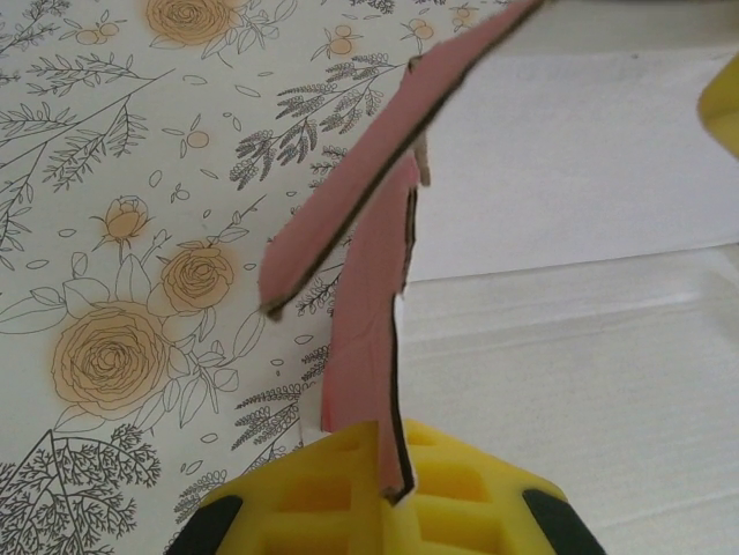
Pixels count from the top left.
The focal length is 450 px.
What's the range from the camera to point (155, 147)?
Options: 0.097 m | 0.194 m | 0.386 m | 0.049 m
Answer:
0.194 m
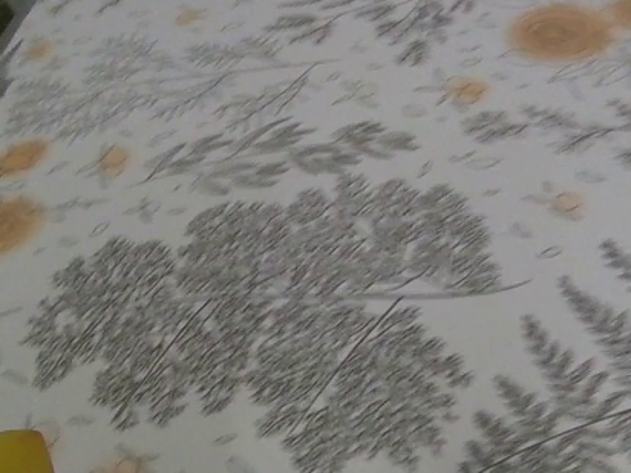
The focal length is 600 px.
What's the range from the camera to point (167, 37)?
Options: 0.207 m | 0.299 m
Answer:
0.299 m
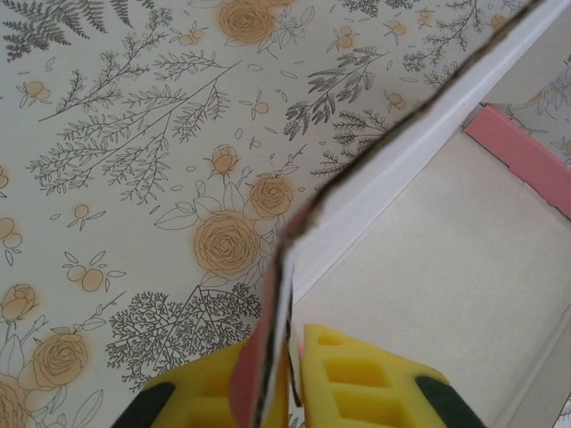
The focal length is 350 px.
What's the range from the camera to point (384, 246)?
Options: 0.059 m | 0.220 m | 0.031 m | 0.114 m
Answer:
0.220 m
